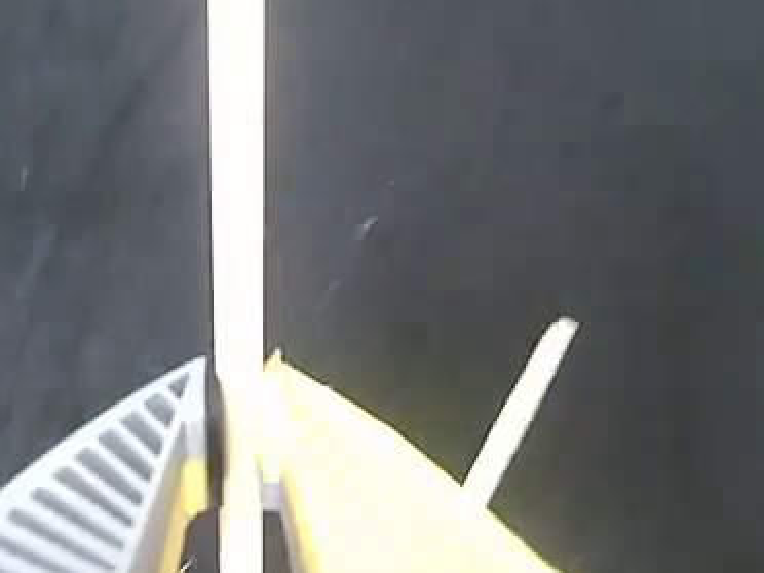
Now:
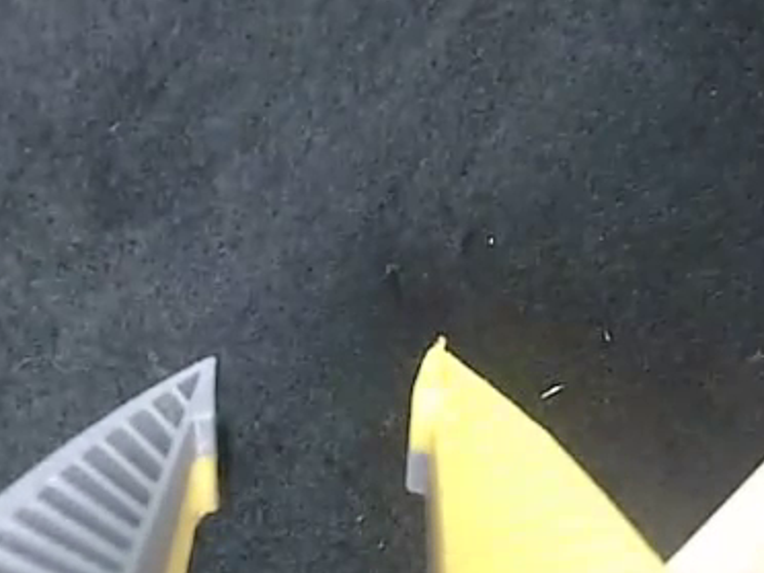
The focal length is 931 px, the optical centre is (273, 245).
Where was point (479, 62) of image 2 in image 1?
[79, 296]
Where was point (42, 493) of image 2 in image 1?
on the gripper
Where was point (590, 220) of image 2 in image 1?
hidden
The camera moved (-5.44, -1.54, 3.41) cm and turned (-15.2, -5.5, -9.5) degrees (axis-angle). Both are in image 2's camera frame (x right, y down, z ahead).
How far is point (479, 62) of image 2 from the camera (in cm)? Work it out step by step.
Match in image 1: (79, 296)
Lens distortion: small
Corrected for the turn = (79, 296) rotated by (15.2, 5.5, 9.5) degrees = (182, 22)
Disparity in x = 182 - 479 = -297 px
Pixels from centre = 182 - 273 = -91 px
Depth = (focal length · move right - pixels from centre · move ahead) / disparity = (931 · (-5.44) - (-91) · 3.41) / (-297) = (-5064.64 - (-310.31)) / (-297) = -4754.33 / (-297) = 16.0 cm
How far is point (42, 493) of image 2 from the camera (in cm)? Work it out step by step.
Match in image 1: it moves with the camera, so can't triangulate
Depth by eye ≈ 10.4 cm
